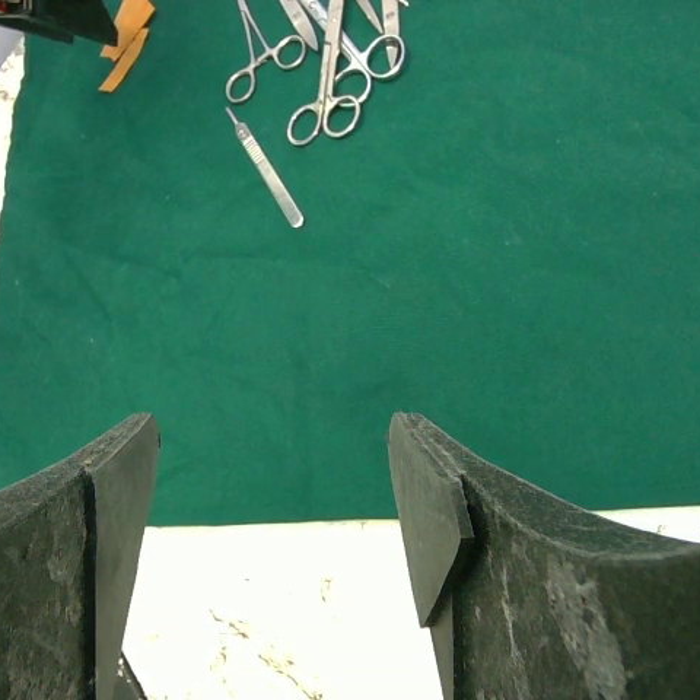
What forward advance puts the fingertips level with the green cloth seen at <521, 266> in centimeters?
~13.0 cm
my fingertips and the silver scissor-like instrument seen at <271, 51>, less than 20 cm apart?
no
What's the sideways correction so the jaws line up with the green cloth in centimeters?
11.9 cm right
